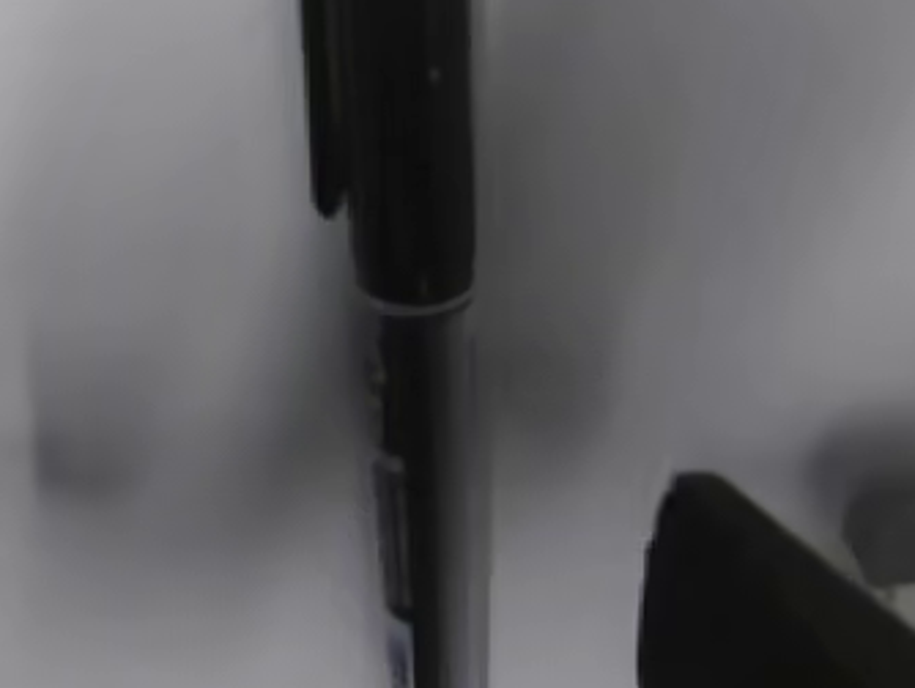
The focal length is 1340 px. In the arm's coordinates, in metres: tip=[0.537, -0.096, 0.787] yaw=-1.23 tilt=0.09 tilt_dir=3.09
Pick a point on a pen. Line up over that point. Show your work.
Pen: at (409, 330)
Where the gripper would land: (321, 474)
Offset right in the picture ≈ 0.009 m
Offset up in the picture ≈ 0.021 m
Picture right, in the arm's axes = (cos(yaw), sin(yaw)) = (cos(-1.23), sin(-1.23)) = (0.334, -0.942)
Picture up, in the arm's axes = (-sin(yaw), cos(yaw)) = (0.942, 0.334)
Move = offset right · picture right + offset up · picture up = 0.009 · (0.334, -0.942) + 0.021 · (0.942, 0.334) = (0.023, -0.001) m
New position = tip + move = (0.537, -0.096) + (0.023, -0.001) = (0.560, -0.097) m
Distance to move = √(0.023² + (-0.001)²) = 0.023 m
Lined up before moving (within 0.02 m)? 0.023 ≥ 0.02, so no
